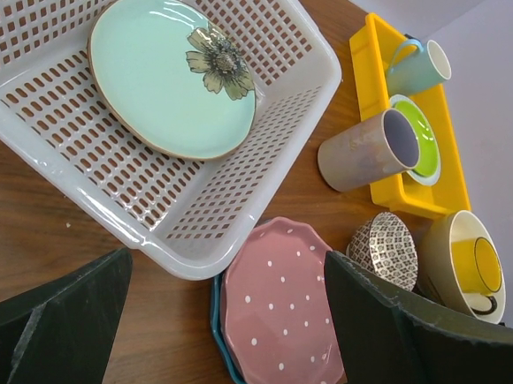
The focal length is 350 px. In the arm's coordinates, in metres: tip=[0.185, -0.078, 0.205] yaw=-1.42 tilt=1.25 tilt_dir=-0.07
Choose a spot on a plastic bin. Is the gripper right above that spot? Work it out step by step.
Plastic bin: pixel (187, 213)
Going straight down, the gripper lands at: (107, 288)
Gap right in the image ≈ 0.062 m
Gap up in the image ≈ 0.075 m
Image right, in the arm's axes = (cos(yaw), sin(yaw)) = (cos(-1.42), sin(-1.42)) = (0.150, -0.989)
Image up, in the arm's axes = (-sin(yaw), cos(yaw)) = (0.989, 0.150)
Move = gap right · image right + gap up · image up = 0.062 · (0.150, -0.989) + 0.075 · (0.989, 0.150) = (0.083, -0.050) m
Target = tip + move = (0.185, -0.078) + (0.083, -0.050) = (0.268, -0.128) m
Length of the move = √(0.083² + (-0.050)²) = 0.097 m
Lined up (within 0.02 m)? 0.097 ≥ 0.02, so no
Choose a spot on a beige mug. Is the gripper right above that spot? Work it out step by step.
Beige mug: pixel (376, 149)
Going straight down, the gripper lands at: (107, 288)
Gap right in the image ≈ 0.280 m
Gap up in the image ≈ 0.177 m
Image right, in the arm's axes = (cos(yaw), sin(yaw)) = (cos(-1.42), sin(-1.42)) = (0.150, -0.989)
Image up, in the arm's axes = (-sin(yaw), cos(yaw)) = (0.989, 0.150)
Move = gap right · image right + gap up · image up = 0.280 · (0.150, -0.989) + 0.177 · (0.989, 0.150) = (0.217, -0.250) m
Target = tip + move = (0.185, -0.078) + (0.217, -0.250) = (0.402, -0.328) m
Length of the move = √(0.217² + (-0.250)²) = 0.331 m
Lined up (within 0.02 m)? 0.331 ≥ 0.02, so no
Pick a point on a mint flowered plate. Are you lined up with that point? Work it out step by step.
Mint flowered plate: pixel (173, 79)
Going straight down, the gripper lands at: (107, 288)
Gap right in the image ≈ 0.039 m
Gap up in the image ≈ 0.232 m
Image right, in the arm's axes = (cos(yaw), sin(yaw)) = (cos(-1.42), sin(-1.42)) = (0.150, -0.989)
Image up, in the arm's axes = (-sin(yaw), cos(yaw)) = (0.989, 0.150)
Move = gap right · image right + gap up · image up = 0.039 · (0.150, -0.989) + 0.232 · (0.989, 0.150) = (0.235, -0.004) m
Target = tip + move = (0.185, -0.078) + (0.235, -0.004) = (0.420, -0.082) m
Length of the move = √(0.235² + (-0.004)²) = 0.235 m
Lined up (within 0.02 m)? 0.235 ≥ 0.02, so no
